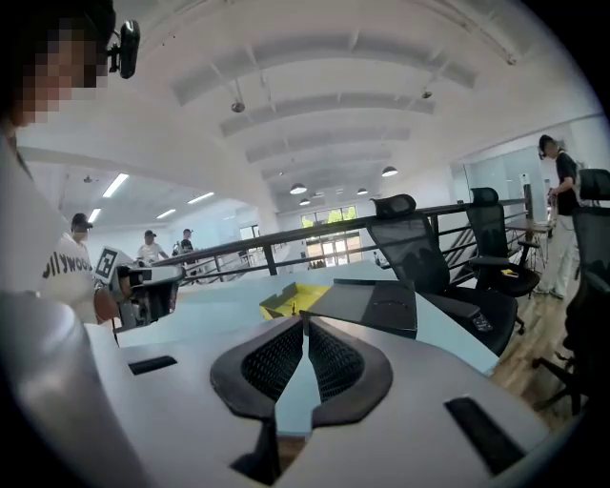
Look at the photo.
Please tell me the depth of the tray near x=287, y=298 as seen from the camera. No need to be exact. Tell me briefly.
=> The tray near x=287, y=298 lies at roughly 0.5 m from the camera.
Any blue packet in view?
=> No.
